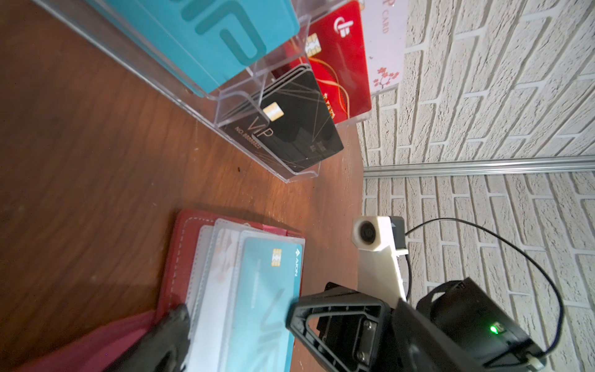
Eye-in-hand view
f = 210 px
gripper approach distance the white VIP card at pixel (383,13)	9.6 cm
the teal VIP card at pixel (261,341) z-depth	13.1 cm
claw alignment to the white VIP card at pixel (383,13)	5.7 cm to the right, 12.2 cm up
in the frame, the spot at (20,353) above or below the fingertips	Below
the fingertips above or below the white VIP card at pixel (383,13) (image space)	Below
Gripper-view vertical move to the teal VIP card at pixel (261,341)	Down
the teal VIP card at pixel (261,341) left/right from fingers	1.8 cm to the left
